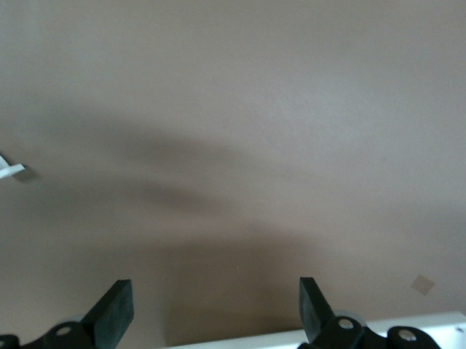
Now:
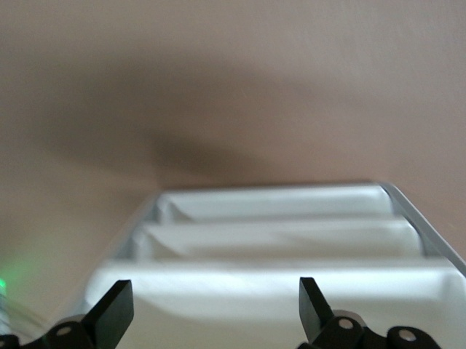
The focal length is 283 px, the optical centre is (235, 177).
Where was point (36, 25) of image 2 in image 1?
[75, 227]
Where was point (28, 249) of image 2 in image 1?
out of view
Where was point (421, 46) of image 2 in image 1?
[356, 236]
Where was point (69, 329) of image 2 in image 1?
on the gripper
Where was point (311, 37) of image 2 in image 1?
[284, 233]
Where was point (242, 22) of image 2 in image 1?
[235, 224]
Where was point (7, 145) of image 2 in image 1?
[22, 318]
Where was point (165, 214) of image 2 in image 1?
out of view
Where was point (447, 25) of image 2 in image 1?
[369, 225]
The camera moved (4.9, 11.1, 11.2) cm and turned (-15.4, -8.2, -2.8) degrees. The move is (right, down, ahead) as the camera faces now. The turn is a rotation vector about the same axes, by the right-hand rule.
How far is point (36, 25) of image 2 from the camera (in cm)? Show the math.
Match in image 1: (75, 227)
Lens distortion: small
Corrected for the turn = (75, 227) rotated by (15.4, 8.2, 2.8) degrees = (126, 143)
Shift in y = 143 - 25 = 118 px
Pixels from centre = 143 - 177 = -34 px
Depth = (focal length · move down - pixels from centre · move ahead) / shift = (283 · 11.1 - (-34) · 11.2) / 118 = (3141.3 - (-380.8)) / 118 = 3522.1 / 118 = 29.8 cm
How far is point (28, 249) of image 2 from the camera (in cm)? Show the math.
Match in image 1: out of view, so can't triangulate
Depth by eye ≈ 44.1 cm
